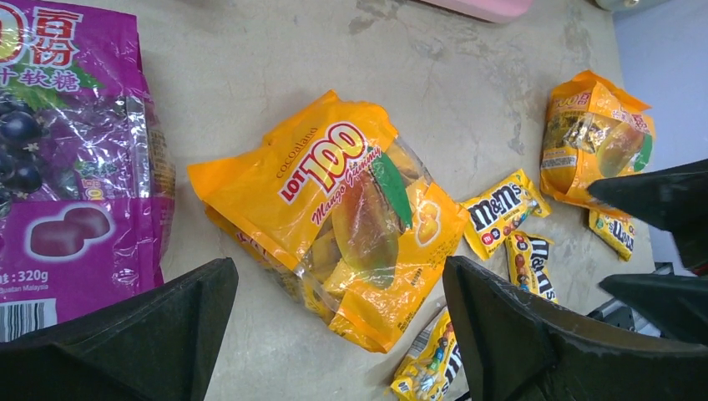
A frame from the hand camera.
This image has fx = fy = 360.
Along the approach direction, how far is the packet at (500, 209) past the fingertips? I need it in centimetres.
17.2
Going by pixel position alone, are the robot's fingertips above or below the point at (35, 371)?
above
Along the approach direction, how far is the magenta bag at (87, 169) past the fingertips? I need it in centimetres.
4.1
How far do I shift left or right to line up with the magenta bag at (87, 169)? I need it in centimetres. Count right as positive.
-11.9
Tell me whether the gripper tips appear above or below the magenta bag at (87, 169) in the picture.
below
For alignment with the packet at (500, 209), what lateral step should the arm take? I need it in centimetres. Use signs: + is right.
15.8
